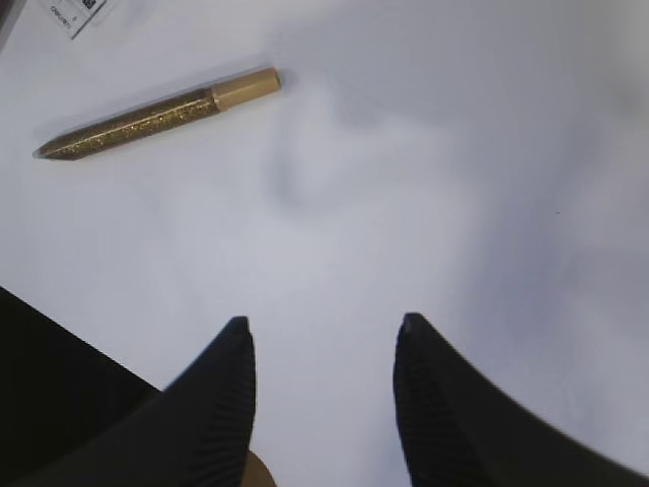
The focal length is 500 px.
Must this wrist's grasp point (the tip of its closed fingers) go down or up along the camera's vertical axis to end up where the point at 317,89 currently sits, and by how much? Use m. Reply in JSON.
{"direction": "up", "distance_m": 0.093}

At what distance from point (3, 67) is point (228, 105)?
0.396 ft

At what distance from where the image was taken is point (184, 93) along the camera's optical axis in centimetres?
25.5

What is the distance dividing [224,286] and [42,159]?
118 millimetres

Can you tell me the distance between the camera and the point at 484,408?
7.8 cm

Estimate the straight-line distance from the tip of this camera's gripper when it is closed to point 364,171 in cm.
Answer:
15.0

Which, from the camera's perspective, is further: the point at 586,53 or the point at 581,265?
the point at 581,265

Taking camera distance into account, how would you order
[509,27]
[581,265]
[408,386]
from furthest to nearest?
[581,265] > [509,27] > [408,386]

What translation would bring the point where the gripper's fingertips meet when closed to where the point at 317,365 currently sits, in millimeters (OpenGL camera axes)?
(-4, -57, -168)

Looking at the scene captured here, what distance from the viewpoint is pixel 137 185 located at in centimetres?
26.9

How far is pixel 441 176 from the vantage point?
25.9 cm

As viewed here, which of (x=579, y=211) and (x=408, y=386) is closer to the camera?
(x=408, y=386)

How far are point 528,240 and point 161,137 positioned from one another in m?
0.20

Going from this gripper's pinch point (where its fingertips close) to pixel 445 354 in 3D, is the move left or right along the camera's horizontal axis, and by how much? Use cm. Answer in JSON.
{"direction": "right", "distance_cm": 2.4}

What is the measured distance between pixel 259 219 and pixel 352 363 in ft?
0.33

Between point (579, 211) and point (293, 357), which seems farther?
point (293, 357)

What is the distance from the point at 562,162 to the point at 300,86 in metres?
0.14

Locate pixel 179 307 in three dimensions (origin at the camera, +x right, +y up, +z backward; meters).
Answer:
(-0.084, -0.048, -0.284)

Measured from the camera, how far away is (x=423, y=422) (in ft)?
0.31

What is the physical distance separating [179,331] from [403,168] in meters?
0.16

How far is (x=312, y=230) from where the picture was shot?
0.883ft

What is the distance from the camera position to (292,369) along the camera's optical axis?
0.29m

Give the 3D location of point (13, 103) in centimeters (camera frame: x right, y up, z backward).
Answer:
(-16.4, 6.3, -26.2)

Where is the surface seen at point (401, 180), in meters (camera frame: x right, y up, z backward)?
(0.039, 0.023, -0.260)

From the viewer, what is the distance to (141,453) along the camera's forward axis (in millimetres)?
67

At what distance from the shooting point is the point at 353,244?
27.0cm

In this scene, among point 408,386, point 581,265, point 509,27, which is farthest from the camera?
point 581,265
